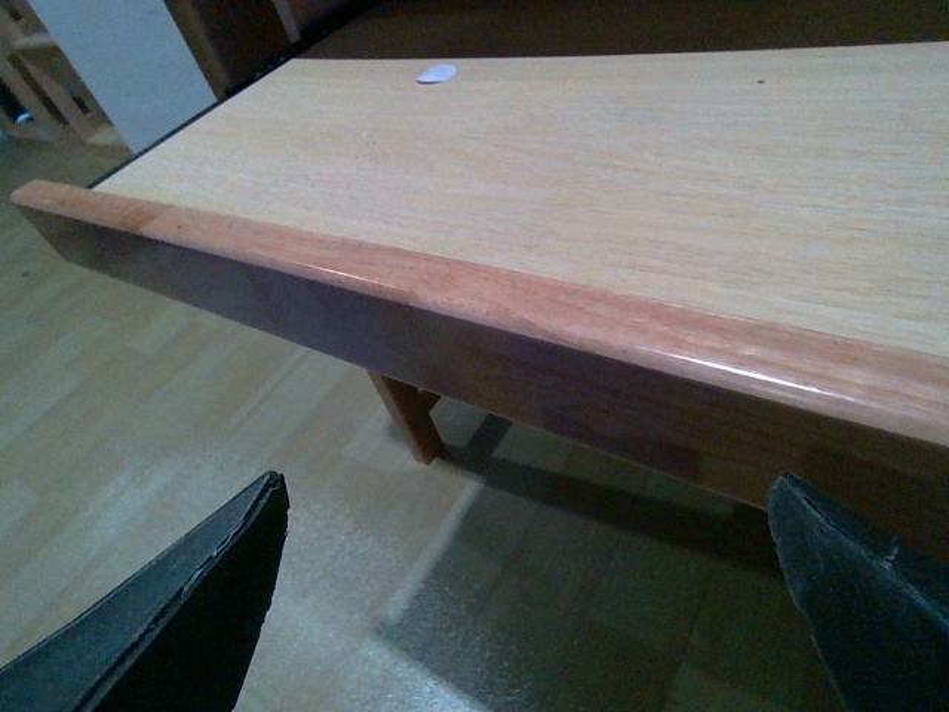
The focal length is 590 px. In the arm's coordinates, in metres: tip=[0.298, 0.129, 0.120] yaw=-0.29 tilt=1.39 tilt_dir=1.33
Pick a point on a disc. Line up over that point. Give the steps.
Disc: pixel (438, 71)
Going straight down, the gripper lands at: (544, 588)
Gap right in the picture ≈ -0.035 m
Gap up in the picture ≈ 0.311 m
Picture right, in the arm's axes = (cos(yaw), sin(yaw)) = (cos(-0.29), sin(-0.29)) = (0.958, -0.286)
Picture up, in the arm's axes = (-sin(yaw), cos(yaw)) = (0.286, 0.958)
Move = gap right · picture right + gap up · picture up = -0.035 · (0.958, -0.286) + 0.311 · (0.286, 0.958) = (0.055, 0.308) m
New position = tip + move = (0.298, 0.129) + (0.055, 0.308) = (0.353, 0.437) m
Length of the move = √(0.055² + 0.308²) = 0.313 m
Already lined up (within 0.02 m)? 0.313 ≥ 0.02, so no
